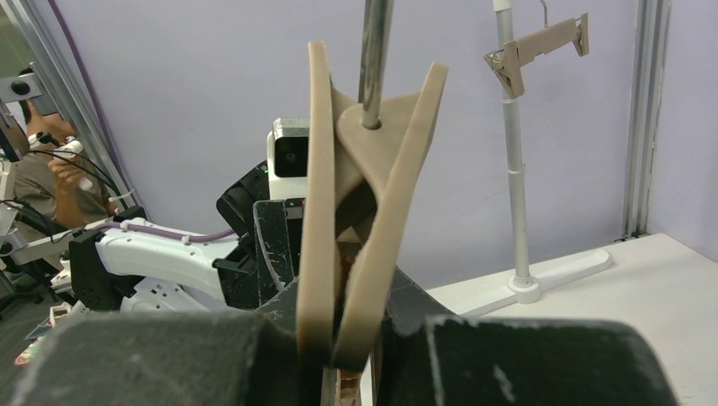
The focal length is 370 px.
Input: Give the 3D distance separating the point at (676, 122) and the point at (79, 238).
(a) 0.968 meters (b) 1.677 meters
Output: (a) 0.968 meters
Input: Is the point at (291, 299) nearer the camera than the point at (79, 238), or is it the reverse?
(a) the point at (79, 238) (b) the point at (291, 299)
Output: (b) the point at (291, 299)
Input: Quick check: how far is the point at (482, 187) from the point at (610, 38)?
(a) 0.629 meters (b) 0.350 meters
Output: (b) 0.350 meters
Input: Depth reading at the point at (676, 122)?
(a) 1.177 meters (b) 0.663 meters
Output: (b) 0.663 meters
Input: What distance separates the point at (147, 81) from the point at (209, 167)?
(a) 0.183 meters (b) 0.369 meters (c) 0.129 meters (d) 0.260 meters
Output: (a) 0.183 meters
